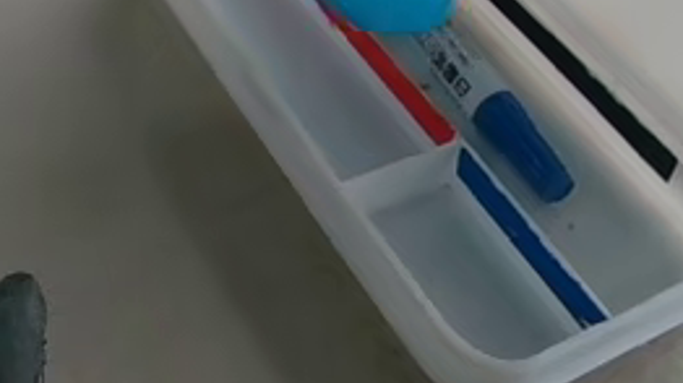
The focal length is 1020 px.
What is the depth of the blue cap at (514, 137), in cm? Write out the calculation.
Actual size ≈ 3.4 cm
Edge pixels: (486, 97), (559, 199)
Size in the image = √((559 − 486)² + (199 − 97)²) = 125 px
Distance = focal length × actual size ÷ size in the image = 1020 × 3.4 ÷ 125 = 27.7 cm
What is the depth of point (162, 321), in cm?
23.5
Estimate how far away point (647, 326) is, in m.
0.237
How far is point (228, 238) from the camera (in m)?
0.252
